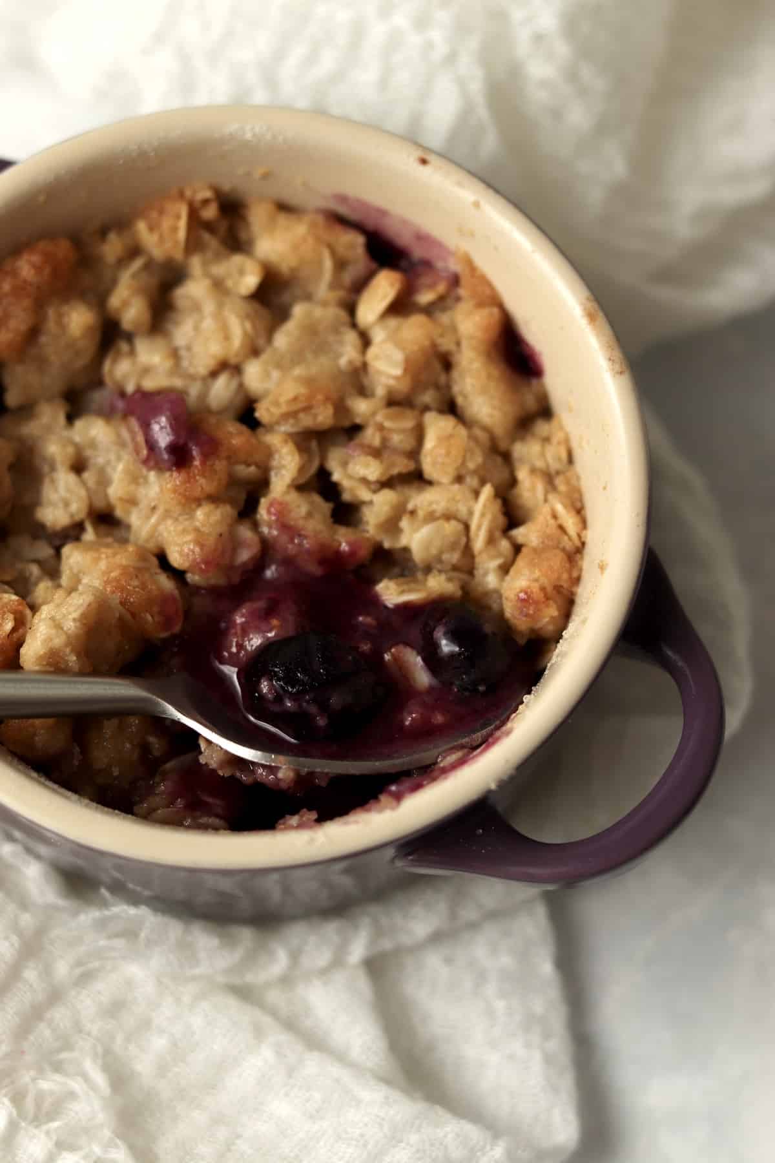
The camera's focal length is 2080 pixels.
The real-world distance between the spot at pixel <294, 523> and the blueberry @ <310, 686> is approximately 3cm.
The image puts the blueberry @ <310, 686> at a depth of 25cm.
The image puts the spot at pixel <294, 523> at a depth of 27cm.
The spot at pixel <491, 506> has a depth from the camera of 27cm.
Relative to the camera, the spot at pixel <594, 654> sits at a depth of 25cm.
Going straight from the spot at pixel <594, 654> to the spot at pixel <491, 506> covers 3cm.
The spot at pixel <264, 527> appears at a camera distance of 27cm.
